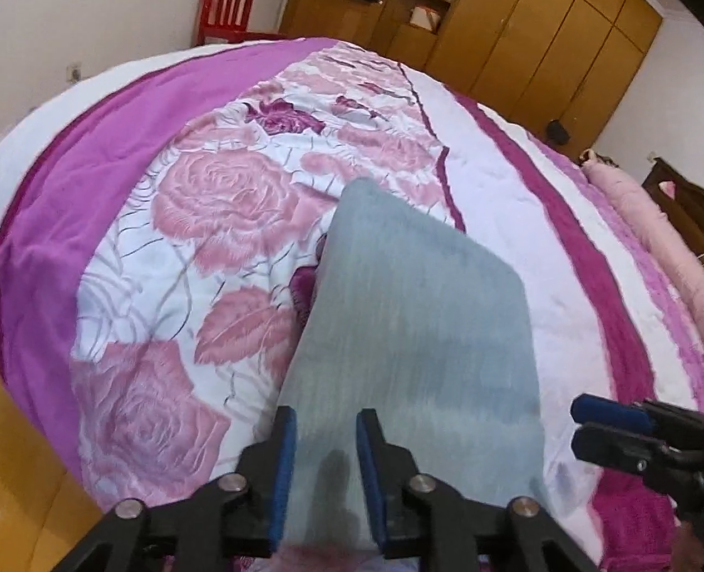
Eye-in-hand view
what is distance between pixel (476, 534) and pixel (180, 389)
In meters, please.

0.155 m.

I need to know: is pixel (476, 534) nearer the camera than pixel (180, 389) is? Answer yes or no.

Yes.

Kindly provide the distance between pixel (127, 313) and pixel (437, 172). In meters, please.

0.364 m.

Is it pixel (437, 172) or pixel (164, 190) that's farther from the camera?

Pixel (437, 172).

